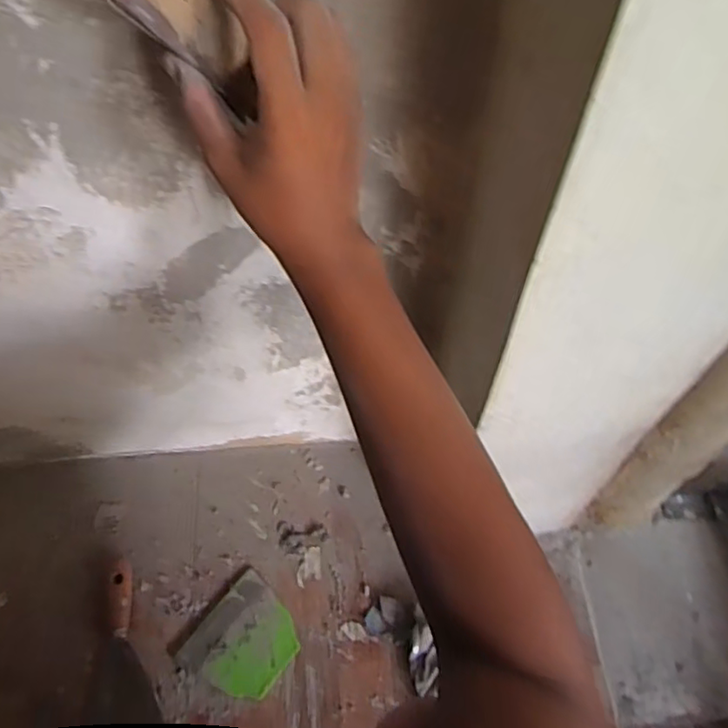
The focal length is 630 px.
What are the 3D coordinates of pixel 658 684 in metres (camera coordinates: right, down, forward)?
(0.347, 0.377, 0.734)

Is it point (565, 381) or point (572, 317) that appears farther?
point (565, 381)

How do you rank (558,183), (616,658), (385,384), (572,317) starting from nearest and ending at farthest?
(558,183)
(385,384)
(572,317)
(616,658)

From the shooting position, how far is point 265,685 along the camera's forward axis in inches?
27.71

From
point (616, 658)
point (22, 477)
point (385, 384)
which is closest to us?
point (385, 384)

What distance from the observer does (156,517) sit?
2.621 ft

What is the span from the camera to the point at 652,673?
2.432 ft

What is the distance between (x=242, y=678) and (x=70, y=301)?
0.453m

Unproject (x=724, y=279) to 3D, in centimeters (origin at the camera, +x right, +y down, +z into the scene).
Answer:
(21.9, -5.1, 38.3)

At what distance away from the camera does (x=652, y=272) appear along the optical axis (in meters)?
0.372

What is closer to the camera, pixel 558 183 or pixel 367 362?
pixel 558 183

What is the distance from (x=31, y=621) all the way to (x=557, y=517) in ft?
2.079

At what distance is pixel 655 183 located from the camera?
1.018 ft

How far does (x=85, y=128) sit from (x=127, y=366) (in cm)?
30.1

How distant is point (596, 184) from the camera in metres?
0.305

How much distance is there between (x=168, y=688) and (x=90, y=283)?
1.509 ft

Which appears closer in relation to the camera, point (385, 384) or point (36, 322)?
point (385, 384)

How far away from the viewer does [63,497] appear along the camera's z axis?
81.3 cm

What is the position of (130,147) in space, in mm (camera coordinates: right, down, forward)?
(-161, -149, 434)

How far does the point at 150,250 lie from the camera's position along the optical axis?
20.52 inches

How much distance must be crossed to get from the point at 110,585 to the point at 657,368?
64.3 centimetres

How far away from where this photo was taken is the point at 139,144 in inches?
17.06

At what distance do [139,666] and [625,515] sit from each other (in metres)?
0.609
